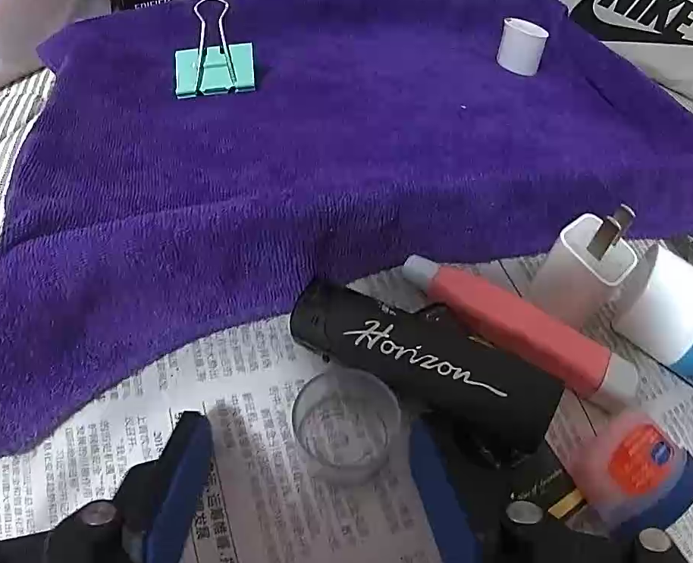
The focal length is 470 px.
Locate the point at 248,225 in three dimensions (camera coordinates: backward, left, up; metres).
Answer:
(-0.124, 0.027, 0.015)

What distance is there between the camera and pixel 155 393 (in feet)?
0.412

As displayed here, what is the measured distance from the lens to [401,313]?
0.422 feet

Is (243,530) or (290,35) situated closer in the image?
(243,530)

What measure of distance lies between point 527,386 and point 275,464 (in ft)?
0.226

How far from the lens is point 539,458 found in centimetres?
11.2

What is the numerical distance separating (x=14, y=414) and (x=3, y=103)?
247 millimetres

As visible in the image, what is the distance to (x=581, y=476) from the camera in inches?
4.19

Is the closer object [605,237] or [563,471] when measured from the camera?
[563,471]

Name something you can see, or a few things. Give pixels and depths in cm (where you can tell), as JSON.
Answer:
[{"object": "white plug adapter", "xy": [587, 266], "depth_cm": 13.2}, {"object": "small white cylinder", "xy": [521, 45], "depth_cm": 25.3}, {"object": "small clear cup", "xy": [346, 426]}, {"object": "small orange-and-blue jar", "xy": [648, 472], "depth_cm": 9.8}, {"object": "purple towel", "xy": [318, 171]}, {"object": "red-and-grey stick", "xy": [519, 336], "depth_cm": 13.7}]

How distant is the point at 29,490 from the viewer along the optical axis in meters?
0.101

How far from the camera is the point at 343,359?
0.421 feet

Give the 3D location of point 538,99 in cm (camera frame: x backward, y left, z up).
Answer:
(-24.7, -11.6, 10.9)

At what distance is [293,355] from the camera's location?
0.454ft

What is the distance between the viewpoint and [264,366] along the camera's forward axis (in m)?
0.135

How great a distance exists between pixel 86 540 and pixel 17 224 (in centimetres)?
9.4

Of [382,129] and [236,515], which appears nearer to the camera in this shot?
[236,515]

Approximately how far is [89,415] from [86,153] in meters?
0.102
